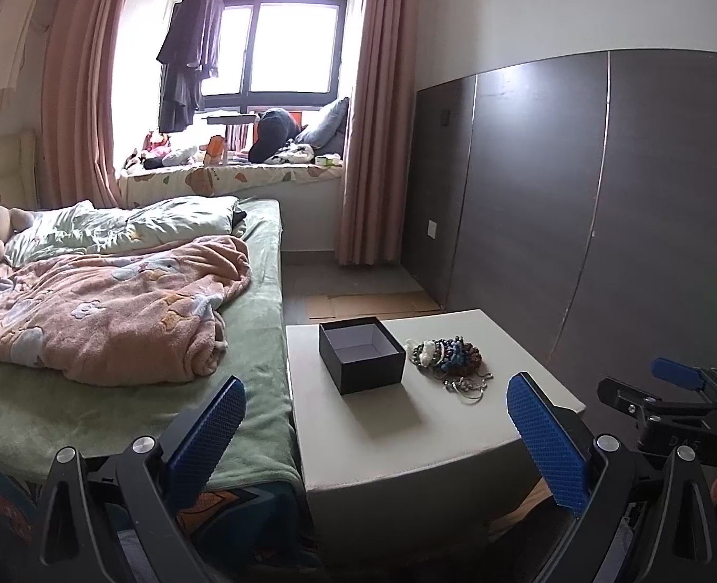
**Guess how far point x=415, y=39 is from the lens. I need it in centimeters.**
About 155.9 centimeters.

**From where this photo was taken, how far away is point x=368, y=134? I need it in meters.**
Close to 1.740 meters.

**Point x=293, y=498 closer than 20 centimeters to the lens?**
No.

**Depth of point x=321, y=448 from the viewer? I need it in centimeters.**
I'd estimate 37.1 centimeters.

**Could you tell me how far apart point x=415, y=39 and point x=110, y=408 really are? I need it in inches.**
About 88.5 inches, straight-line.

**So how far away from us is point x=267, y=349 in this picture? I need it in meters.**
Maybe 0.564 meters.

